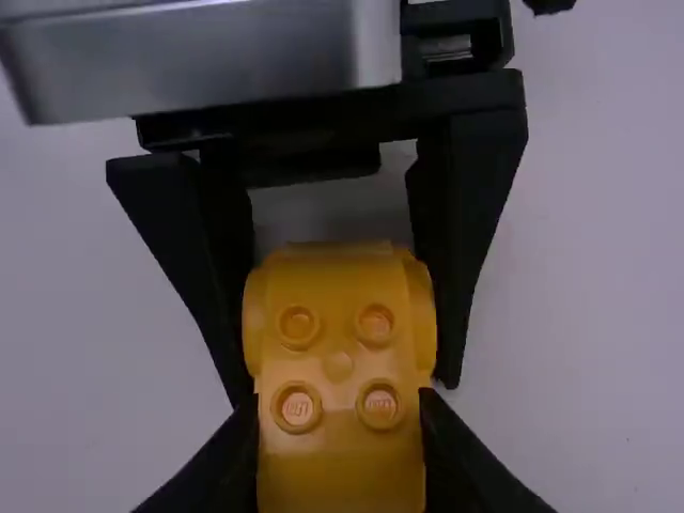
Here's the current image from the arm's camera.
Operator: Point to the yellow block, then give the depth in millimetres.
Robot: [339, 471], 80 mm
